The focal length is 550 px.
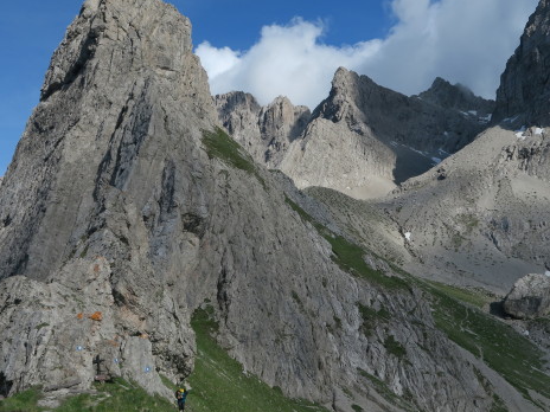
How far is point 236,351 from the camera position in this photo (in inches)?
2358

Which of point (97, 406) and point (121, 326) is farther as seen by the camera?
point (121, 326)

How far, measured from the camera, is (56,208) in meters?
74.1

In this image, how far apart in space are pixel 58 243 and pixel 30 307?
43.8 metres

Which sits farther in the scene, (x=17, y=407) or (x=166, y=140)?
(x=166, y=140)

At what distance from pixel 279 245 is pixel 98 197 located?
25.7m

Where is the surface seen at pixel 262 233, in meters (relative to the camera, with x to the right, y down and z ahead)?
(-1.75, 3.86, 76.55)

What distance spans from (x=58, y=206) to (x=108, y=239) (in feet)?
105

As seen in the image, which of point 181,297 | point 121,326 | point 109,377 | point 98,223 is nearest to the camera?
point 109,377

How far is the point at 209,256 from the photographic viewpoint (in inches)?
2747

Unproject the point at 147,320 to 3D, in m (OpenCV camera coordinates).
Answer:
(-8.47, 7.59, 36.69)

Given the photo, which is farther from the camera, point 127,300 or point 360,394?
point 360,394

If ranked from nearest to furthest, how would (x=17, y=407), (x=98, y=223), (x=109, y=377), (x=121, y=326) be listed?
1. (x=17, y=407)
2. (x=109, y=377)
3. (x=121, y=326)
4. (x=98, y=223)

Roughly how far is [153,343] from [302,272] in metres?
45.5

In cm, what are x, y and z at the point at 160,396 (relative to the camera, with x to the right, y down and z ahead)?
(-615, 1021, 2976)

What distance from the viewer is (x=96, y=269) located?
3736 cm

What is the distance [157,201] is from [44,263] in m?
16.0

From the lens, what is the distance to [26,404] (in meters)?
22.9

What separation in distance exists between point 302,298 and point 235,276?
37.7 feet

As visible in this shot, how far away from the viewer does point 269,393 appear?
180 feet

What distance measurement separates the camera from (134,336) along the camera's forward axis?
3326cm

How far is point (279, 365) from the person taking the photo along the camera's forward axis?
206 feet

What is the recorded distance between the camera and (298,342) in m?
66.7
